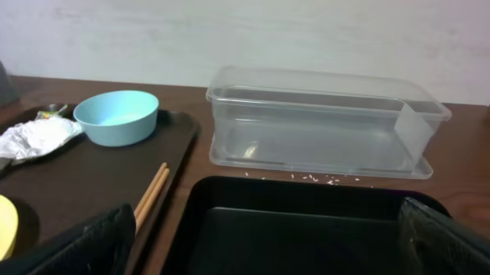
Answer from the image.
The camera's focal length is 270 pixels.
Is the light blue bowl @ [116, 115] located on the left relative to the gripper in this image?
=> Yes.
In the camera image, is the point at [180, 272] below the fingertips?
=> Yes.
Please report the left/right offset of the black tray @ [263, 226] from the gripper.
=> Right 3 mm.
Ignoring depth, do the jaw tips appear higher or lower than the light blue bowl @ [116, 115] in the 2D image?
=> Lower.
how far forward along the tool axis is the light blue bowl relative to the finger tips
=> Approximately 333 mm.
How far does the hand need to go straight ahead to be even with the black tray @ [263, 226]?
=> Approximately 149 mm.
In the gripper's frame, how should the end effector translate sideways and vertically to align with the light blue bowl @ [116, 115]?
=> Left 241 mm, then down 95 mm.
